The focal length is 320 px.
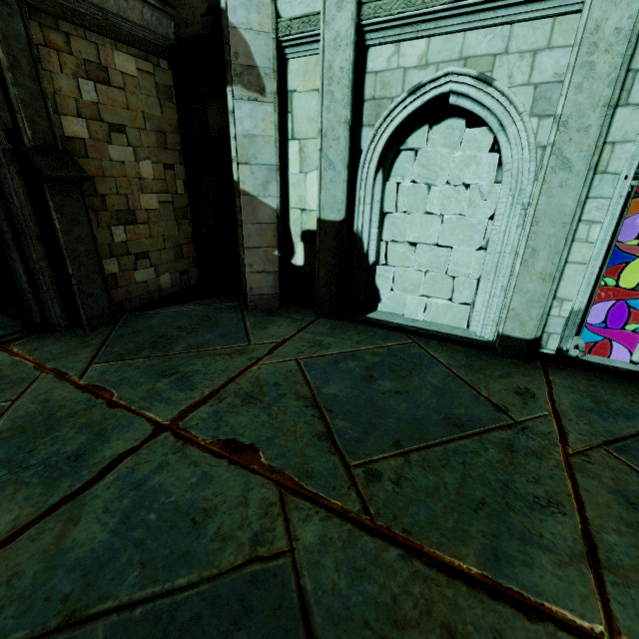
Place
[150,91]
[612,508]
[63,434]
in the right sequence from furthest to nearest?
[150,91] → [63,434] → [612,508]

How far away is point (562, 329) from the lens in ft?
16.6

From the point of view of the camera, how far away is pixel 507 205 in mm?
4934

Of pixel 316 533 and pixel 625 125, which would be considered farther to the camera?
pixel 625 125

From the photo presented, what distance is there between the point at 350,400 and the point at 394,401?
576 mm

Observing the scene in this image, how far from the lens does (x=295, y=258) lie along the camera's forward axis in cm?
695

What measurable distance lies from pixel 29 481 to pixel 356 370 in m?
3.84

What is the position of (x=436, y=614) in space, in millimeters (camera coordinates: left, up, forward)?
(-775, -1950, 2111)

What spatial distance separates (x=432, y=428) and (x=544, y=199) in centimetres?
351

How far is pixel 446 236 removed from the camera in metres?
5.75

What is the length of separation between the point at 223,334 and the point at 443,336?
4.04 metres

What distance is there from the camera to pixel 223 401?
4.10m

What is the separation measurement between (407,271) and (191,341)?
430cm

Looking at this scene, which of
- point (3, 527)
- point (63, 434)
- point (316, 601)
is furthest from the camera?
point (63, 434)

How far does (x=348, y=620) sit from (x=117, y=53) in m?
8.51

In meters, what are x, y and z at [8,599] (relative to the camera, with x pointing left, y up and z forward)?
(2.08, -1.87, 2.13)

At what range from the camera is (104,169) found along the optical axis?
588cm

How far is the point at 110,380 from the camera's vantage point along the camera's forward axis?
14.7 ft

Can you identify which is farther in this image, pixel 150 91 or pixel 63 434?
pixel 150 91

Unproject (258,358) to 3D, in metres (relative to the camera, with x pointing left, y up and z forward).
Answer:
(0.98, -0.63, 5.12)

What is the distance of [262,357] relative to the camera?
5.15 metres

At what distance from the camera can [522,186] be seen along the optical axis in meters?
4.75

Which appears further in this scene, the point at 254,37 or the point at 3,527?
the point at 254,37
